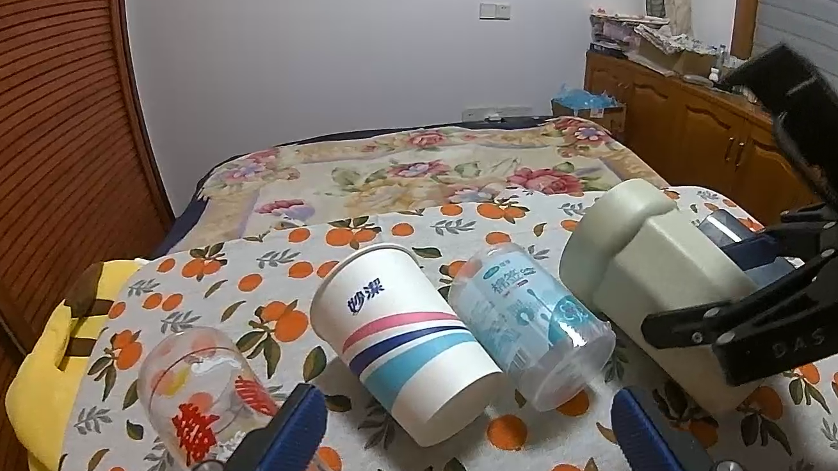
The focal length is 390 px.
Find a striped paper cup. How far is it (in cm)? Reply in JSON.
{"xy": [404, 342], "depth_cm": 16.6}
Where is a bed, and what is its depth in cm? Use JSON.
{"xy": [409, 170], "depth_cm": 105.4}
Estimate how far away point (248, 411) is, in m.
0.134
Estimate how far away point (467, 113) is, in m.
2.082
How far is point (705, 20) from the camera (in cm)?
149.1
